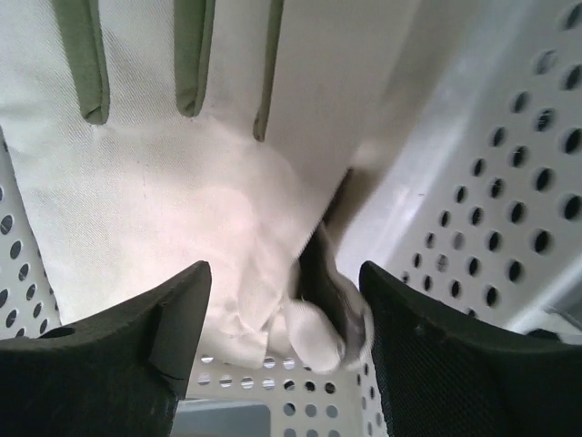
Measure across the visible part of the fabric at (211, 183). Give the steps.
Physical span ≈ 12.9 cm
Edge pixels: (18, 183), (336, 183)
Span in pixels = 336 - 18 = 318 px
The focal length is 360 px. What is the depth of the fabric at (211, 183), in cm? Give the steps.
Distance from the camera = focal length × physical span / span in pixels = 360 × 12.9 / 318 = 14.6 cm
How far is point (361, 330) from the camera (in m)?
0.118
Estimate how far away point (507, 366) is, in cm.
5.0
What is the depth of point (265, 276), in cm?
18.7
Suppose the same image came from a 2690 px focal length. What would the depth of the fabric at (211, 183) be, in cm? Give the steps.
Distance from the camera = focal length × physical span / span in pixels = 2690 × 12.9 / 318 = 109.1 cm
